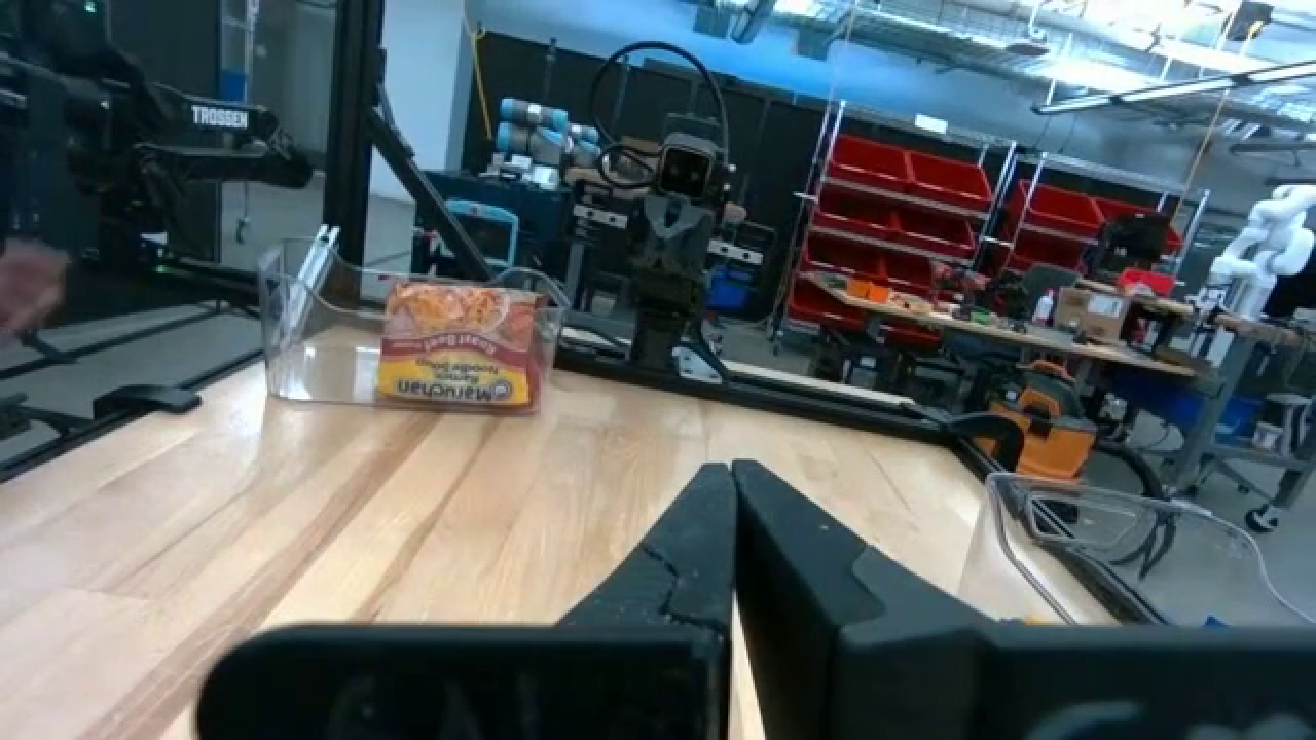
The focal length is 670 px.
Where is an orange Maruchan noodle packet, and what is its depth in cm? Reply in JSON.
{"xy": [459, 352], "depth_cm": 55.4}
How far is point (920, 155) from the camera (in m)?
4.075
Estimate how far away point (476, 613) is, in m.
0.348
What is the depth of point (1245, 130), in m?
4.482
